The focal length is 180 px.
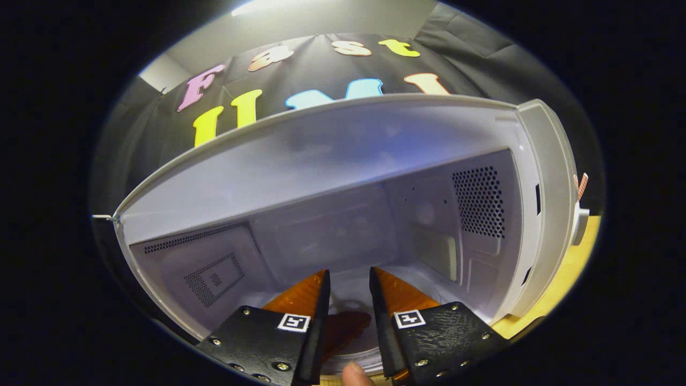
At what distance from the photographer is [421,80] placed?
44.0 cm

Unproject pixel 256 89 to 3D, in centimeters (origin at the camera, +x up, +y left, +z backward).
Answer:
(44.4, 32.1, -43.2)

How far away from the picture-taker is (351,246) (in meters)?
0.274

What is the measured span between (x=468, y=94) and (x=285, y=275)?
2.682 feet

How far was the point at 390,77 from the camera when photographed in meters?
0.452

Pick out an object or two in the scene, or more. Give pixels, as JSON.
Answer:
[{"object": "table", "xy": [562, 284]}, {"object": "microwave", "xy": [343, 176]}]

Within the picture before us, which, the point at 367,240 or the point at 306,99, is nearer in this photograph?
the point at 367,240

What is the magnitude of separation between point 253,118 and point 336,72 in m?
0.336

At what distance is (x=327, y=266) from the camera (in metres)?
0.271

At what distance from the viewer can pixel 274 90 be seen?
434 millimetres

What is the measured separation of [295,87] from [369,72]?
10.59 inches

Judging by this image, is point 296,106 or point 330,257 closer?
point 330,257

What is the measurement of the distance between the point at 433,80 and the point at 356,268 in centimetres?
71.9

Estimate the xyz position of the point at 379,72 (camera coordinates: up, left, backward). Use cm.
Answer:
(52.6, -11.1, -45.8)

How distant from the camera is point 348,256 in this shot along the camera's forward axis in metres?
0.274

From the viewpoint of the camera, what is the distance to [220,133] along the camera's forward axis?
0.401 meters

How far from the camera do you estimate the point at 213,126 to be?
1.318 ft

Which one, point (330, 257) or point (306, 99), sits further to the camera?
point (306, 99)
